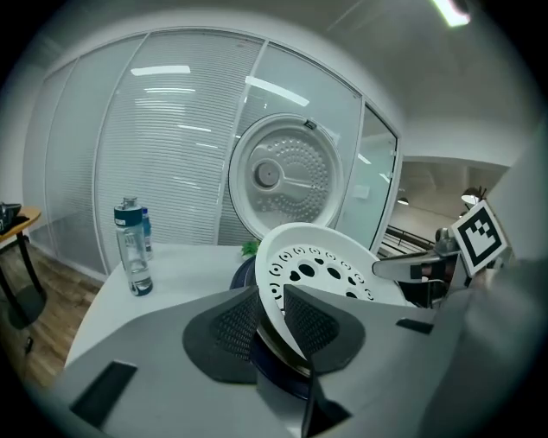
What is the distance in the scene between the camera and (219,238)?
922 millimetres

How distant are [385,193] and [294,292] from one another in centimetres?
215.2

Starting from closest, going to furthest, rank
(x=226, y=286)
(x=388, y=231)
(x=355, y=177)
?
(x=226, y=286) < (x=355, y=177) < (x=388, y=231)

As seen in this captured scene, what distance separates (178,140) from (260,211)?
0.872 metres

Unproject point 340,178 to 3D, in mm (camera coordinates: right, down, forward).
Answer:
(163, -100, 296)

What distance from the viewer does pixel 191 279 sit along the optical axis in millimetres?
363

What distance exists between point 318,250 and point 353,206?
163.0cm

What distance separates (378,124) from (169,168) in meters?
2.226

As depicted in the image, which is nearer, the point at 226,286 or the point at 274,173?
the point at 274,173

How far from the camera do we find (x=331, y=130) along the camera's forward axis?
3.151 feet

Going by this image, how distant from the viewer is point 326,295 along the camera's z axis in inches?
3.26

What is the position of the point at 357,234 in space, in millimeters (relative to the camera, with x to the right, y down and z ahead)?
(1240, 229, 1751)

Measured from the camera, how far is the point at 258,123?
185 mm

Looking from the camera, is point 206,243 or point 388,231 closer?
point 206,243

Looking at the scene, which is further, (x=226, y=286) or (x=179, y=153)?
(x=179, y=153)

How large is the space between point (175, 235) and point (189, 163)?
1.684 feet

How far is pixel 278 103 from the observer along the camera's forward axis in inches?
30.67

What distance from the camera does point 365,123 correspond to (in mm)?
1106

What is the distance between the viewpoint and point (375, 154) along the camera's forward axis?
4.245 feet

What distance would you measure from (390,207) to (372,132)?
1.025 meters

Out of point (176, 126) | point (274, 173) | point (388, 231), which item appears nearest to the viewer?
point (274, 173)

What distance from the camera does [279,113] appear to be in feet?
0.639

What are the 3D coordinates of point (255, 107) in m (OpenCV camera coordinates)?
(-0.126, -0.777, 0.744)
